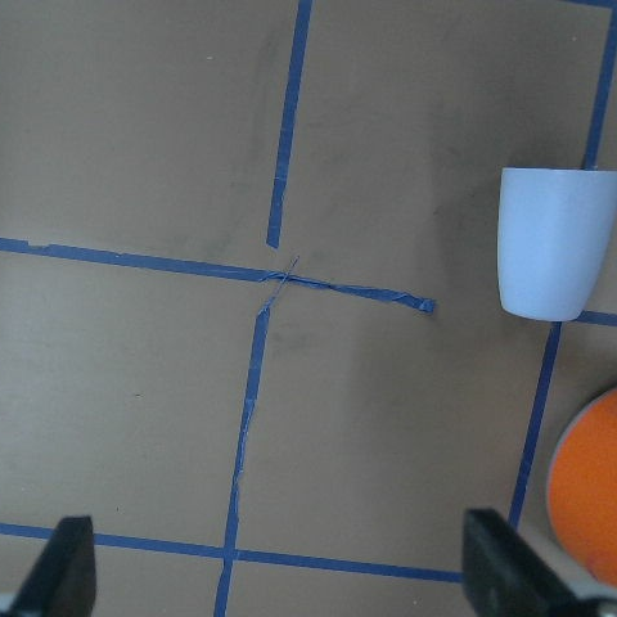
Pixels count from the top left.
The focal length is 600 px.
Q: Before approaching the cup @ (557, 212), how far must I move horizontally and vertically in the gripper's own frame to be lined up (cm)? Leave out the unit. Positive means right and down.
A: (+20.8, -9.8)
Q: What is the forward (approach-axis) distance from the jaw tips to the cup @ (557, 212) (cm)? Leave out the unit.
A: 25.8
